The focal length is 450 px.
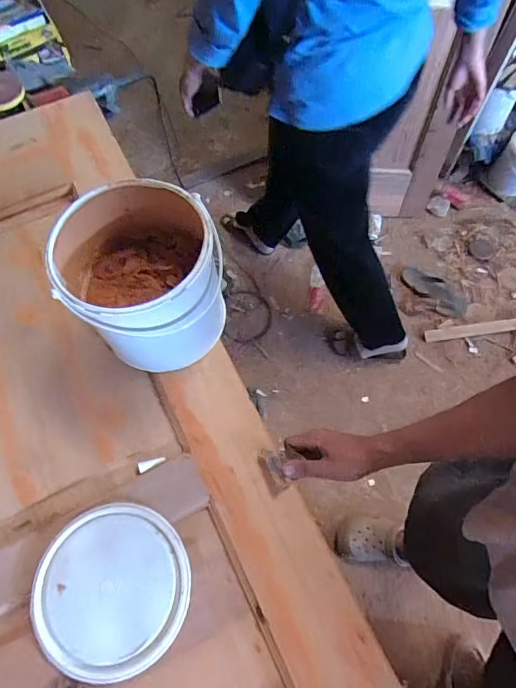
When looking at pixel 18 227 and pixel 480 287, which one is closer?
pixel 18 227

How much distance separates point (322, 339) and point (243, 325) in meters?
0.29

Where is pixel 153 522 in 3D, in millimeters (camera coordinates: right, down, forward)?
(-126, 215, 548)

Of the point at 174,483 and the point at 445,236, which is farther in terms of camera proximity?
the point at 445,236

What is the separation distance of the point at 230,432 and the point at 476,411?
302 millimetres

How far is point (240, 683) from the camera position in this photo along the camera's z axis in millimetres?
502

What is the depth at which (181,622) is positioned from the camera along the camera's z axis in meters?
0.51

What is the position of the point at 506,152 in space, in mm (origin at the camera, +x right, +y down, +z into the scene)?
(993, -765, 1754)

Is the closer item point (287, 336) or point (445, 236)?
point (287, 336)

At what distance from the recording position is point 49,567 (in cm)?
53.8

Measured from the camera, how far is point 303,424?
58.29 inches

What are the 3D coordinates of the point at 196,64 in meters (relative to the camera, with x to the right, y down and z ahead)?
(-0.121, -0.553, 0.877)

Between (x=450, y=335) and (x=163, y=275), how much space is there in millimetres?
1279

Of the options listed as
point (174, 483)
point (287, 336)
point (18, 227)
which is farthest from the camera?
point (287, 336)

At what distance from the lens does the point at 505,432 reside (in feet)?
1.54

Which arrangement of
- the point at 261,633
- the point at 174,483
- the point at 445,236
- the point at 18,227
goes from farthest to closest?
the point at 445,236 > the point at 18,227 > the point at 174,483 > the point at 261,633

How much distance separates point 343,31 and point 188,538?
78.7cm

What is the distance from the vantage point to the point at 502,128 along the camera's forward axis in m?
1.78

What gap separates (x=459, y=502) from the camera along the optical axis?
64.5cm

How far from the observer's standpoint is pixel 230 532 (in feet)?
1.82

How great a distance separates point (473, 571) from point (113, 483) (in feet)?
1.62

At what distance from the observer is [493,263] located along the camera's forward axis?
1.74 m

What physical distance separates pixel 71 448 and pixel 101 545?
0.449 ft
